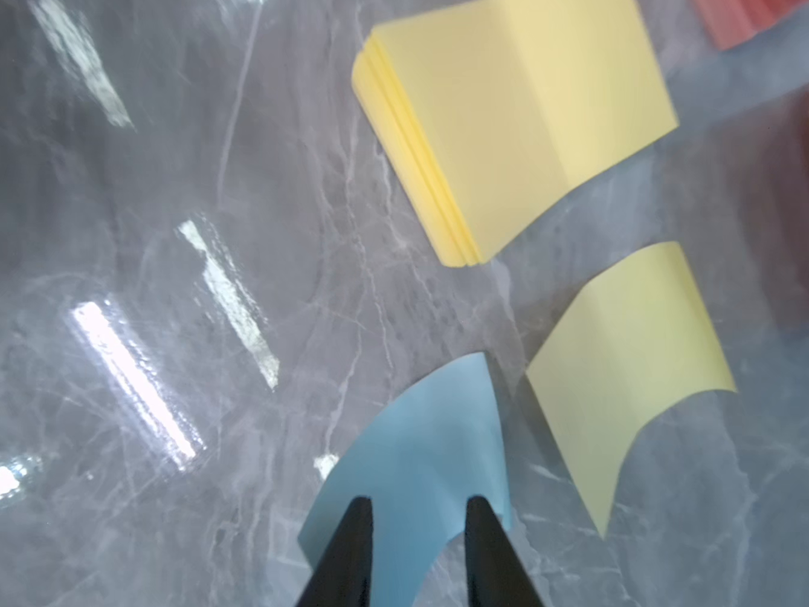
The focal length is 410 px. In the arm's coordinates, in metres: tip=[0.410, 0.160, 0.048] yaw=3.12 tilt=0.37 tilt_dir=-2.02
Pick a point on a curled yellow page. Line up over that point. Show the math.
Curled yellow page: pixel (632, 351)
Where the gripper would land: (406, 445)
Offset right in the image ≈ 0.072 m
Offset up in the image ≈ 0.027 m
Image right, in the arm's axes = (cos(yaw), sin(yaw)) = (cos(3.12), sin(3.12)) = (-1.000, 0.022)
Image up, in the arm's axes = (-sin(yaw), cos(yaw)) = (-0.022, -1.000)
Move = offset right * image right + offset up * image up = 0.072 * (-1.000, 0.022) + 0.027 * (-0.022, -1.000) = (-0.073, -0.025) m
Goal = tip + move = (0.410, 0.160) + (-0.073, -0.025) = (0.337, 0.135) m
Distance to move = sqrt((-0.073)^2 + (-0.025)^2) = 0.077 m
Lined up already (within 0.02 m)? 0.077 >= 0.02, so no
